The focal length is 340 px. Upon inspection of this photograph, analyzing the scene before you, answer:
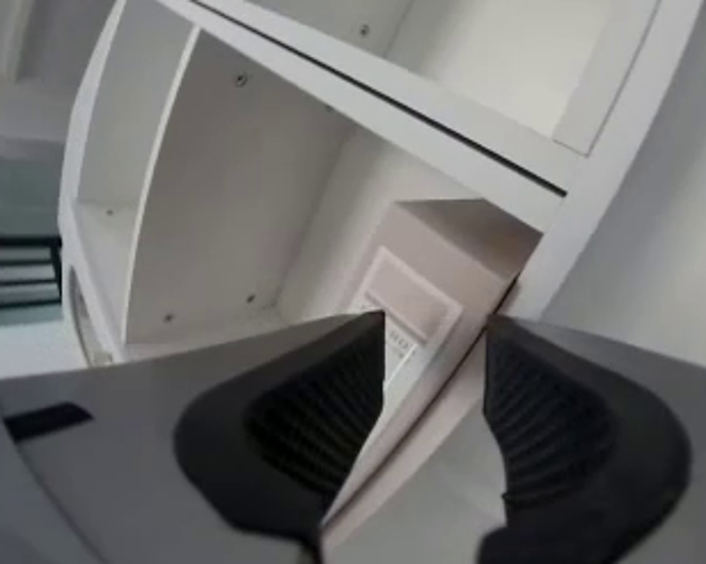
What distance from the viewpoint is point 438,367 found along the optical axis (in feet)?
0.472

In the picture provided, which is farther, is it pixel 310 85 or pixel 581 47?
pixel 581 47

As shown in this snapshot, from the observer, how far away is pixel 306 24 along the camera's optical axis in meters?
0.299

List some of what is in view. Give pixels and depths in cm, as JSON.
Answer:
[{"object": "box", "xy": [448, 251], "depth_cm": 12.9}]

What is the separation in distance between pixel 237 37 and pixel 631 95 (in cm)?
24.9

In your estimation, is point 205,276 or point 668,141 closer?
point 668,141

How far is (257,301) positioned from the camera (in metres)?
0.586

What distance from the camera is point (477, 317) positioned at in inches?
5.04

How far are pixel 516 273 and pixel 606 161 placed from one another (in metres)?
0.054

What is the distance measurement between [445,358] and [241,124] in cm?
32.1

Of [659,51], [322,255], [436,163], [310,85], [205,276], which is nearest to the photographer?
[659,51]

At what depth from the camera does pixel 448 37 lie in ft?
1.103

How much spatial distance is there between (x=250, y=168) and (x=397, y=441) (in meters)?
0.331

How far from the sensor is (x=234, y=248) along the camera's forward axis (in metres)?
0.471

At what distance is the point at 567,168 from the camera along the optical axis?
0.105 meters

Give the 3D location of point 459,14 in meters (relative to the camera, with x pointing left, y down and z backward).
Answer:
(-0.117, -0.316, -0.317)

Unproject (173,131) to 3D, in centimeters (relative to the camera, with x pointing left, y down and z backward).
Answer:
(17.7, -12.8, -30.5)

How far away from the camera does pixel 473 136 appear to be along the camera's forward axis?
0.404 feet
